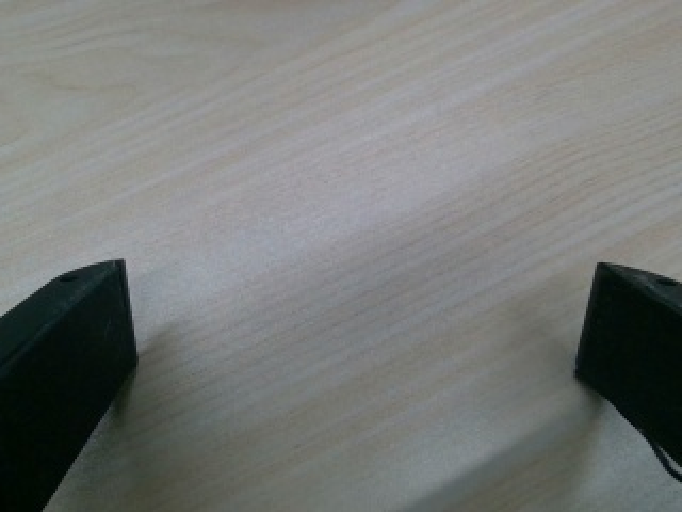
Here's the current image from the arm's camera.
Depth to point (86,449), please. Use meters. Leave out the unit.
0.091
What depth would a depth sensor at the camera report for point (444,402)? Use meters. Leave out the unit.
0.100
is point (363,261) behind point (406,491) depth-wise
Yes.
Give me the range from the camera to point (657,201). Use meters. Leave out the unit.
0.125
How far does the camera sit from point (256,457)? Use meters. Leave out the unit.
0.093
camera to point (595,186) distance pls
Use meters. Leave out the unit.
0.126
Please estimate how far point (86,449) lies from point (363,261). Use meters. Leave out the unit.
0.073
